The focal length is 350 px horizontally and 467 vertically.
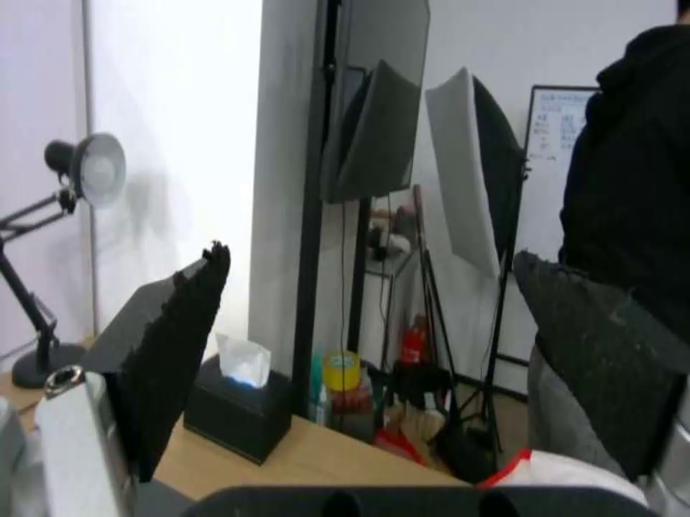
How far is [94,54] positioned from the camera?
88.8 centimetres

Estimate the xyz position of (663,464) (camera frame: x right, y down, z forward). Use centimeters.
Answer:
(6.8, 3.3, 7.4)

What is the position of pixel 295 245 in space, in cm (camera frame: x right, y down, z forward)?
(-14.3, -2.6, 100.4)

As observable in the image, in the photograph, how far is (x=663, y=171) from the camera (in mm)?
661

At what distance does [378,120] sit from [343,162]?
238 mm

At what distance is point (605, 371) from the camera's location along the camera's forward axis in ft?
0.280

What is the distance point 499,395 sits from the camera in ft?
8.422

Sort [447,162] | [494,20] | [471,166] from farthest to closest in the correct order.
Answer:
[494,20] > [447,162] > [471,166]

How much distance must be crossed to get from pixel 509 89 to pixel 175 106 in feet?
7.296

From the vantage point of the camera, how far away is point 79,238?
0.970m

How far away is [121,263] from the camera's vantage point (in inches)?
37.54

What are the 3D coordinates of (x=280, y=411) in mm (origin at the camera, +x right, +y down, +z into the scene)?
(-135, 239, 724)

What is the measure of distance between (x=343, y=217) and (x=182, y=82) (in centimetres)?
59.1

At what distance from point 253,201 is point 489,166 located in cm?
109.9

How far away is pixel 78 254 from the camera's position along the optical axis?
3.218 ft

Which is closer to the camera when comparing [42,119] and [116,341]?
[116,341]

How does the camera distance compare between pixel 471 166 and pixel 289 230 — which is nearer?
pixel 289 230

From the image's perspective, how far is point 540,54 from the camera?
2258 millimetres

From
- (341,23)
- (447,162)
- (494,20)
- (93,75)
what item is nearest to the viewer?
(341,23)

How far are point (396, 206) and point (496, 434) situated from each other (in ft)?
4.345

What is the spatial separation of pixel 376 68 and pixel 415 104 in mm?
478

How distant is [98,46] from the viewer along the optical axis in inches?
34.66
